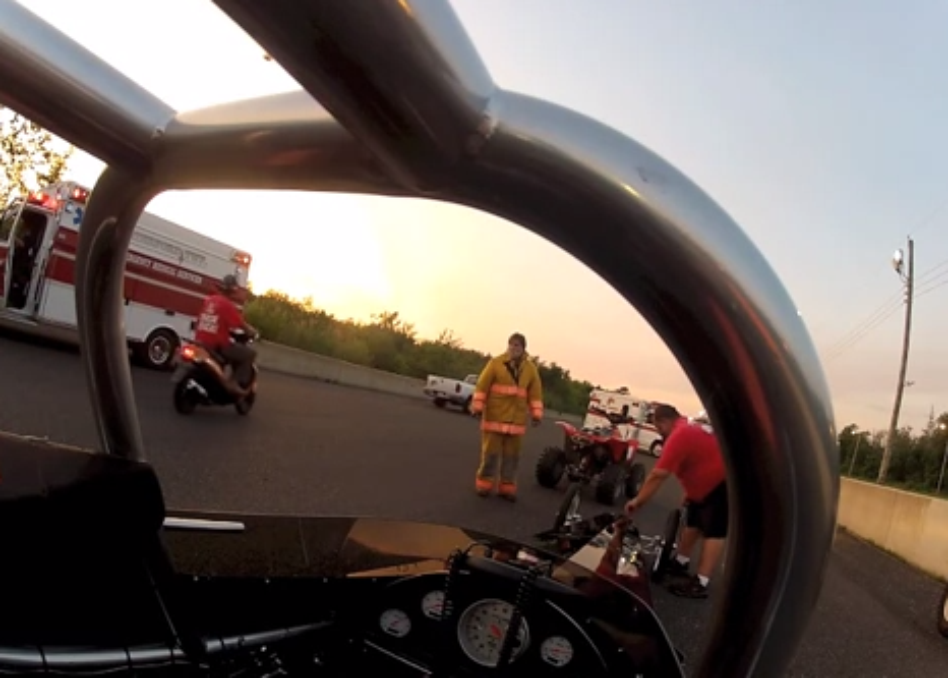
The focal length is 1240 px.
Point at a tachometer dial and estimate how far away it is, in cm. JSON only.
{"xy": [489, 632], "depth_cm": 211.4}
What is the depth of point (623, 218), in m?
1.904
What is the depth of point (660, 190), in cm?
190.6
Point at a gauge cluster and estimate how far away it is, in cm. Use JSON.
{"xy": [481, 628], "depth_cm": 211.5}
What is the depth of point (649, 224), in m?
1.904
